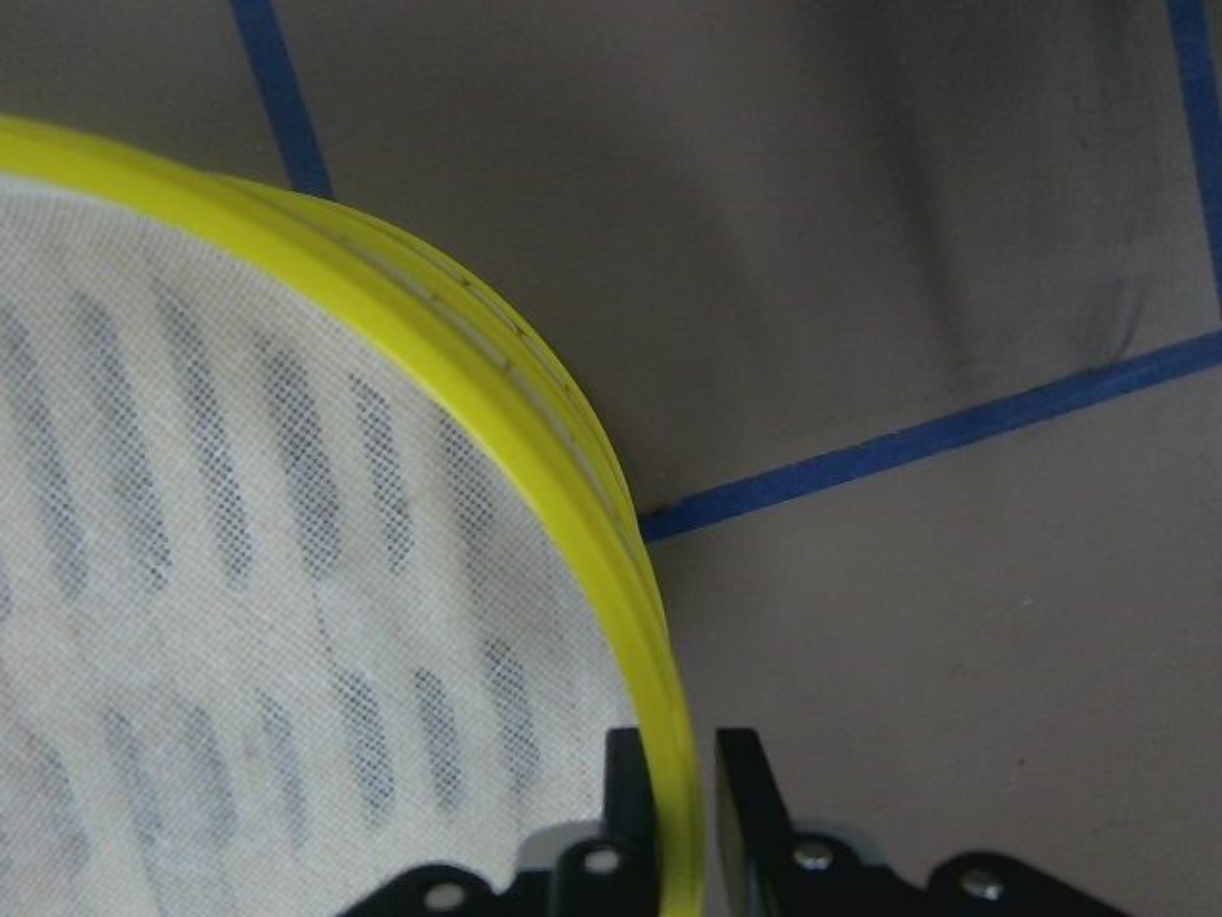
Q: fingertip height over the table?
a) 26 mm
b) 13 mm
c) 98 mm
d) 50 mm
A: c
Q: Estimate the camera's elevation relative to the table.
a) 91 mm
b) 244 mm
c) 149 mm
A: b
